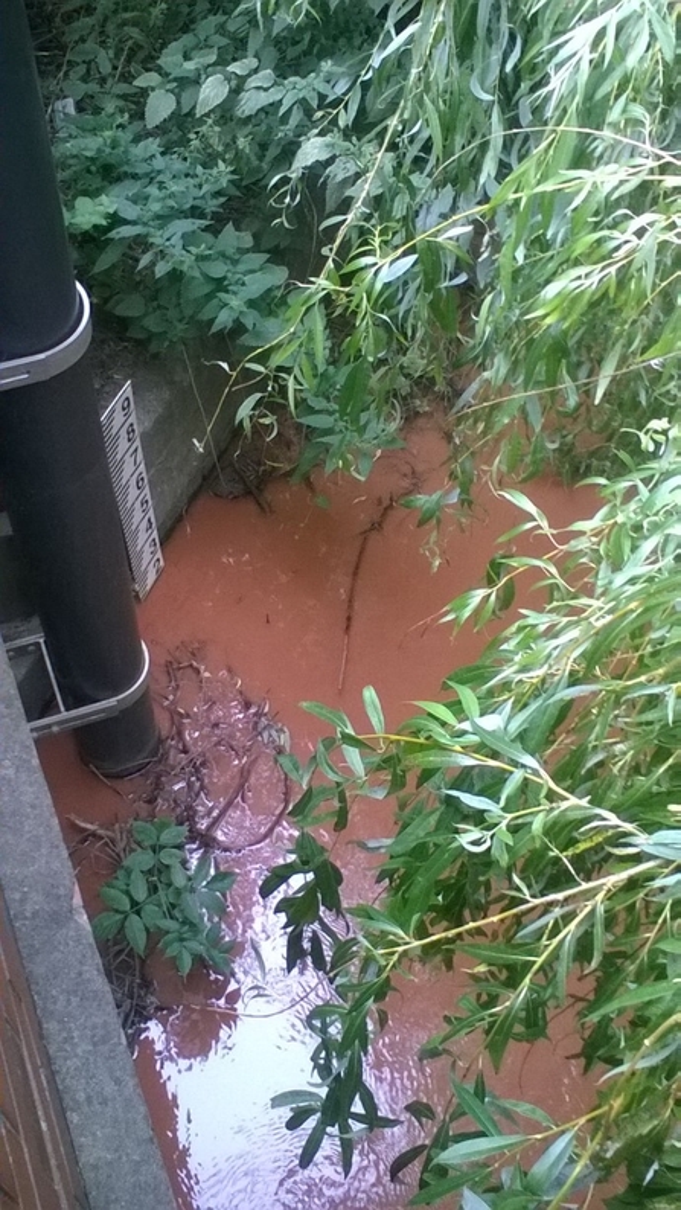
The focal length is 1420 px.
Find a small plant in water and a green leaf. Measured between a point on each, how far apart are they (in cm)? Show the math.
Small plant in water: at (166, 899), depth ≈ 311.1 cm
Green leaf: at (480, 1149), depth ≈ 177.9 cm
Difference in the image plane ≈ 55.7 cm
Depth difference = 311.1 − 177.9 = 133.2 cm
Straight-line distance = √(difference in the image plane² + depth difference²) = √(55.7² + 133.2²) = 144.4 cm
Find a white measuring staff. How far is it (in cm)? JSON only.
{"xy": [133, 491], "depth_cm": 335.0}
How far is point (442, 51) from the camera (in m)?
2.421
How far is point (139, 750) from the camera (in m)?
3.373
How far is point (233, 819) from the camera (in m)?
3.383
